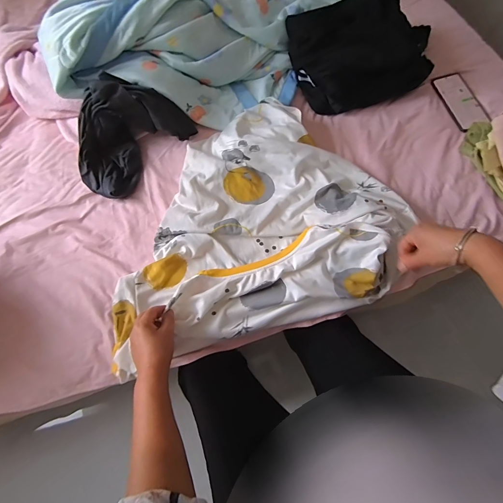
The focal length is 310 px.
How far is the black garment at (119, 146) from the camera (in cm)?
65.7
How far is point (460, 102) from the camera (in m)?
0.75
